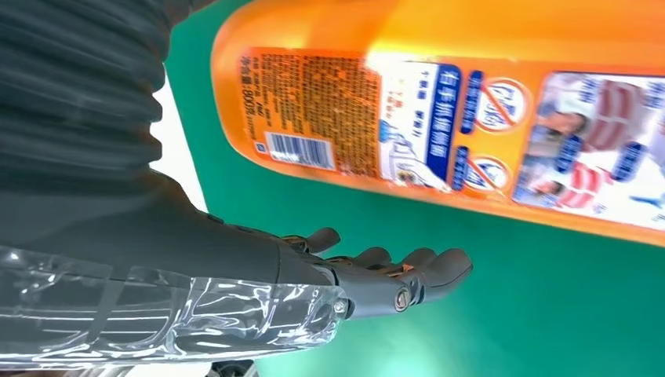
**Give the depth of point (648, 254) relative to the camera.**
Point (648, 254) sits about 161mm away.

